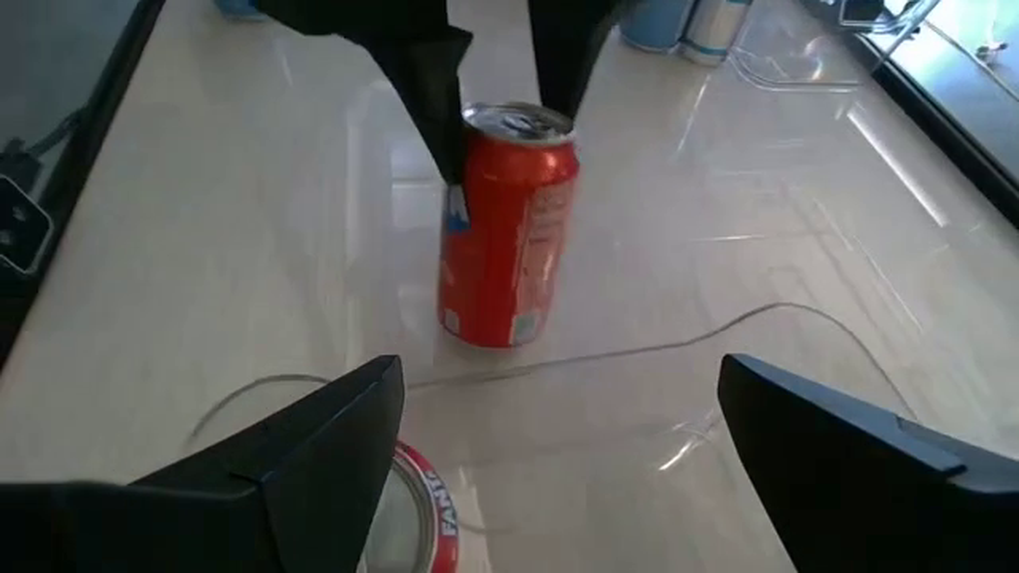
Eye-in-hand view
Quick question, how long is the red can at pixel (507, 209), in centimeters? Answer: 12.6cm
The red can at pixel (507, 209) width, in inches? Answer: 2.3in
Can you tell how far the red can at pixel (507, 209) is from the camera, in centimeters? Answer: 23.1cm
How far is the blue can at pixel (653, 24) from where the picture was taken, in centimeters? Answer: 51.3cm
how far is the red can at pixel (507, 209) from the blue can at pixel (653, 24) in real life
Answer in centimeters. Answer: 38.9cm
